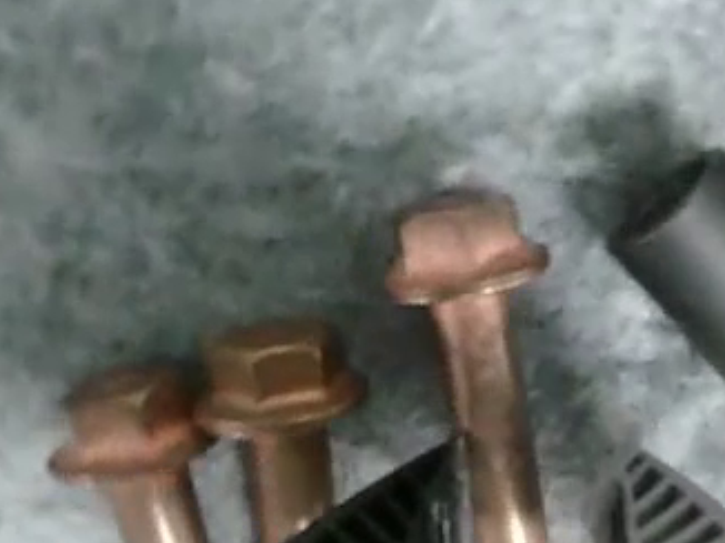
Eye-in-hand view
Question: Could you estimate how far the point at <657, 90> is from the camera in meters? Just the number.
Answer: 0.119

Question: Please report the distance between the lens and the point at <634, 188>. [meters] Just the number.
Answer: 0.121

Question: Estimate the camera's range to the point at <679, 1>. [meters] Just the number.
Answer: 0.117

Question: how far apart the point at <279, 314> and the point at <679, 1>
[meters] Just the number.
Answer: 0.062

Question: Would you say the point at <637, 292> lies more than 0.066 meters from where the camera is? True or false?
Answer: true

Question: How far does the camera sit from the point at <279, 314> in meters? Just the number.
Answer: 0.128

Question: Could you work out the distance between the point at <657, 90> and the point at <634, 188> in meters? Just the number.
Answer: 0.012

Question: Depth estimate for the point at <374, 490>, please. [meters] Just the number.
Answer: 0.117

